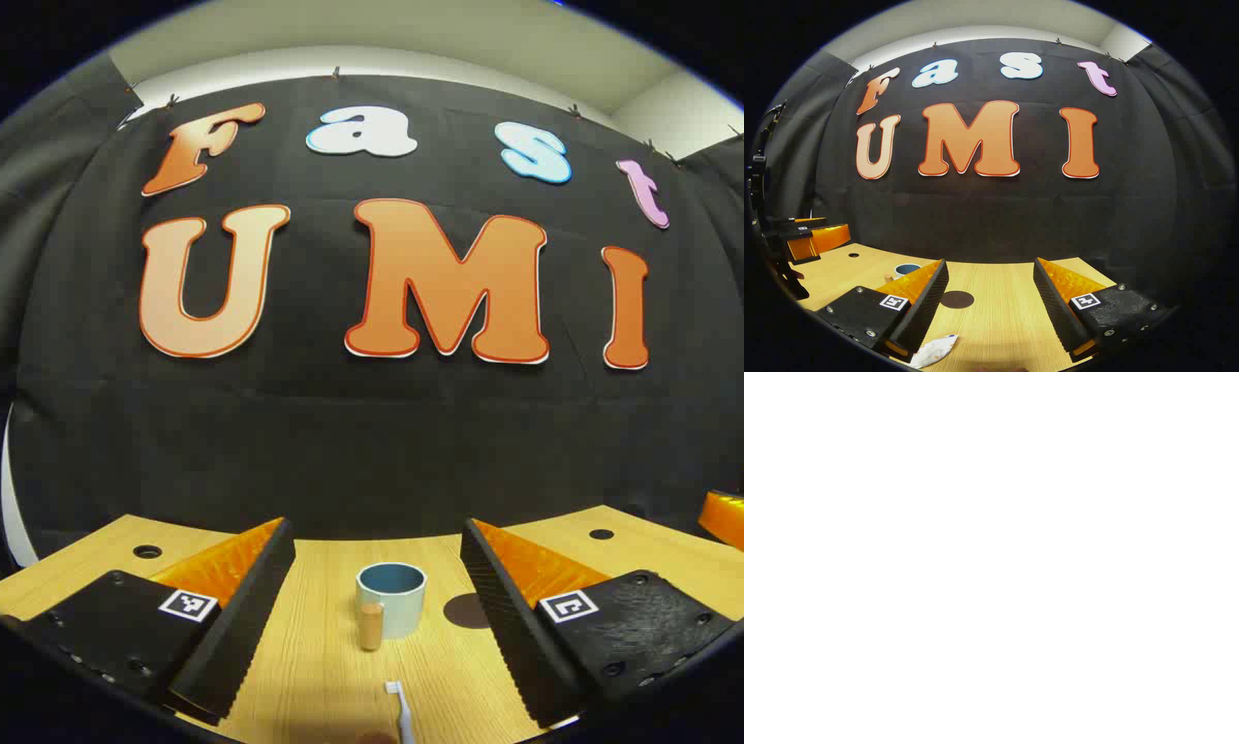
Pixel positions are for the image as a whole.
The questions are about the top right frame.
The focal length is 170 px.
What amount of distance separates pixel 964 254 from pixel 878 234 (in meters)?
0.392

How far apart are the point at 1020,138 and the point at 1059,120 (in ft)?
0.543

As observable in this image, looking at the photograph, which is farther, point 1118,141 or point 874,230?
point 874,230

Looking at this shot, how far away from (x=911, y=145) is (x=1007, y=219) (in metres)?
0.458

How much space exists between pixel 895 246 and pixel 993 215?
0.447 m

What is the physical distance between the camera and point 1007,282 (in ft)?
1.365

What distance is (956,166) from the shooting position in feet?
1.748

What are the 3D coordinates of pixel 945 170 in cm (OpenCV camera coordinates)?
(-15.3, -5.8, 53.6)

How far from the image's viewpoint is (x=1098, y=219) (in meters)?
0.517

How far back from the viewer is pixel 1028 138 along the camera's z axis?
20.21 inches

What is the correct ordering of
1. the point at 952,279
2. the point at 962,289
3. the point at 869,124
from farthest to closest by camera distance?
the point at 869,124, the point at 952,279, the point at 962,289

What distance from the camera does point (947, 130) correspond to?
20.80 inches

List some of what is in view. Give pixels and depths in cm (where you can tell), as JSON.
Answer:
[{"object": "toothpaste", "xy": [933, 350]}, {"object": "coaster", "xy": [957, 299], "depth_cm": 32.1}]

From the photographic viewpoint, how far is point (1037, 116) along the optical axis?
1.665 feet

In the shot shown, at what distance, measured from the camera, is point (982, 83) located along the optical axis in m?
0.518

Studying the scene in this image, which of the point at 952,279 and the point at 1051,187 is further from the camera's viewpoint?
the point at 1051,187

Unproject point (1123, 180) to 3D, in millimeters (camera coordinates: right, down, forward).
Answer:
(521, -29, 495)

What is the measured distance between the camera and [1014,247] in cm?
54.3
